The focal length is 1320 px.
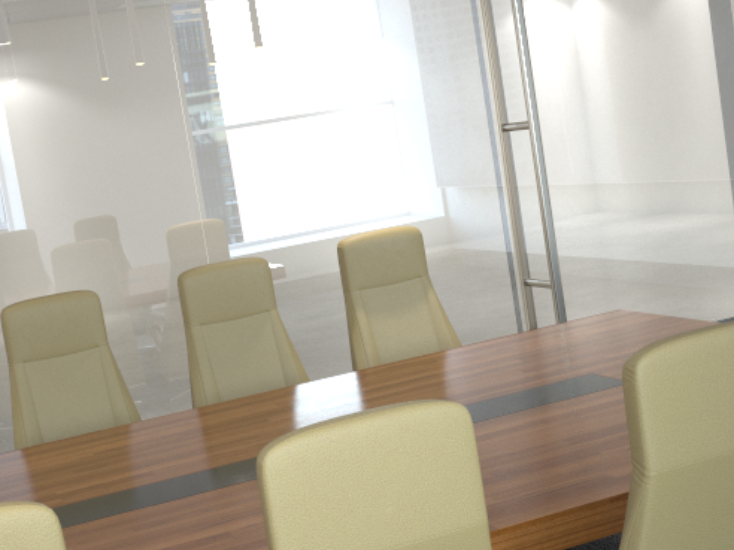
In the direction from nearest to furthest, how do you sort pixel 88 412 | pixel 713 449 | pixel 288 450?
pixel 288 450 < pixel 713 449 < pixel 88 412

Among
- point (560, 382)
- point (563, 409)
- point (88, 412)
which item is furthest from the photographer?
point (88, 412)

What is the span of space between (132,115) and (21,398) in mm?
2431

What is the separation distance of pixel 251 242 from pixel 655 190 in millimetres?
2890

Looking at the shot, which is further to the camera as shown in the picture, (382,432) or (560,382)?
(560,382)

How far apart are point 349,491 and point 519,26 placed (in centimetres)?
620

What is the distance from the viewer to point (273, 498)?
94.5 inches

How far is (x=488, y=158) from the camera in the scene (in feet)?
27.7

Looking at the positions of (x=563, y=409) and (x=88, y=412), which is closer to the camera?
(x=563, y=409)

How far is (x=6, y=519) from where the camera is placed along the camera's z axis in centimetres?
222

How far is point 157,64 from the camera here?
7572 millimetres

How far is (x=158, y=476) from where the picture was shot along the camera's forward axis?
434 cm

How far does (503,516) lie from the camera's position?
340 centimetres

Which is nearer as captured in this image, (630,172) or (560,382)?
(560,382)

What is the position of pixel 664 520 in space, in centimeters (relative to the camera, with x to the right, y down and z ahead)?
(62, 51, 277)

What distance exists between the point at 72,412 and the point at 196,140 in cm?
248

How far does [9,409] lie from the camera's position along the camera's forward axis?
734 centimetres

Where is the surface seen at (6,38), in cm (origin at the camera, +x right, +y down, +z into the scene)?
(-199, -131, 724)

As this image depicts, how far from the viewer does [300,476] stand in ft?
7.93

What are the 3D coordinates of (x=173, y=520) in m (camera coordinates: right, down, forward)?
(-0.56, 0.71, 3.80)

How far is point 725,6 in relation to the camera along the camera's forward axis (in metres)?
9.13

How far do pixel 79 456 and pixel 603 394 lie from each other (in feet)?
6.20

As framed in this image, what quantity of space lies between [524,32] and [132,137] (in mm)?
2545
